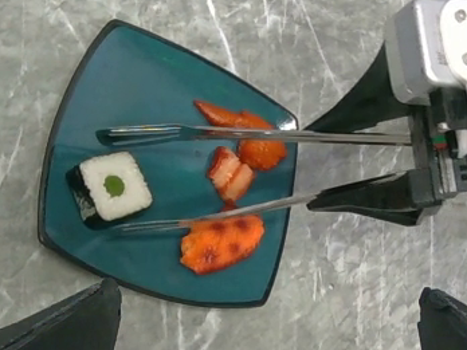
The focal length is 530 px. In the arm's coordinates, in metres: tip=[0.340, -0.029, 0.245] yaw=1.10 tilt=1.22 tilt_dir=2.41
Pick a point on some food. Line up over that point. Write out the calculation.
Food: at (109, 188)
Going straight down, the gripper lands at: (67, 337)
Error right in the image ≈ 0.007 m
Error up in the image ≈ 0.091 m
Image right, in the arm's axes = (cos(yaw), sin(yaw)) = (cos(1.10), sin(1.10)) = (0.454, 0.891)
Image up, in the arm's axes = (-sin(yaw), cos(yaw)) = (-0.891, 0.454)
Move = error right × image right + error up × image up = 0.007 × (0.454, 0.891) + 0.091 × (-0.891, 0.454) = (-0.078, 0.048) m
Target = tip + move = (0.340, -0.029) + (-0.078, 0.048) = (0.262, 0.019) m
Length of the move = √((-0.078)² + 0.048²) = 0.092 m
Lined up before moving (within 0.02 m)? 0.092 ≥ 0.02, so no
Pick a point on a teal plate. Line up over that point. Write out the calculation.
Teal plate: at (136, 78)
Going straight down, the gripper lands at: (67, 337)
Error right in the image ≈ 0.021 m
Error up in the image ≈ 0.181 m
Image right, in the arm's axes = (cos(yaw), sin(yaw)) = (cos(1.10), sin(1.10)) = (0.454, 0.891)
Image up, in the arm's axes = (-sin(yaw), cos(yaw)) = (-0.891, 0.454)
Move = error right × image right + error up × image up = 0.021 × (0.454, 0.891) + 0.181 × (-0.891, 0.454) = (-0.152, 0.101) m
Target = tip + move = (0.340, -0.029) + (-0.152, 0.101) = (0.188, 0.072) m
Length of the move = √((-0.152)² + 0.101²) = 0.182 m
Lined up before moving (within 0.02 m)? 0.182 ≥ 0.02, so no
